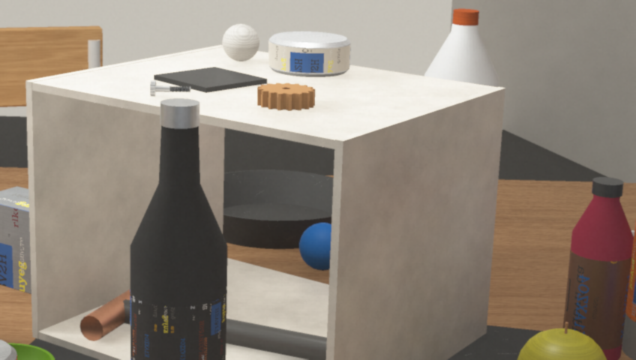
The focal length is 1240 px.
the bolt located at (166, 88) depth (m) ... 1.14
the bottle located at (178, 254) depth from viewpoint (m) ... 0.94
the ball located at (241, 43) depth (from camera) (m) ... 1.31
